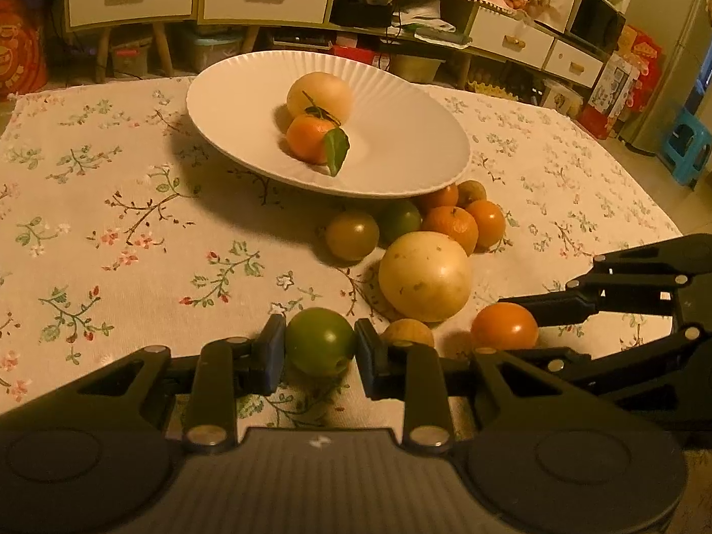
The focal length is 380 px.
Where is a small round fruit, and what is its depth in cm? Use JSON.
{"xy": [320, 348], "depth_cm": 14.3}
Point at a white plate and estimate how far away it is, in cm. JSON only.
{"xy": [240, 95], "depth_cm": 28.1}
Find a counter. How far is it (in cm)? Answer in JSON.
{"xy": [78, 222], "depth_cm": 19.1}
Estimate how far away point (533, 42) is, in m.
1.227
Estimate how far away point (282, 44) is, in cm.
106.3
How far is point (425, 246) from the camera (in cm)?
18.7
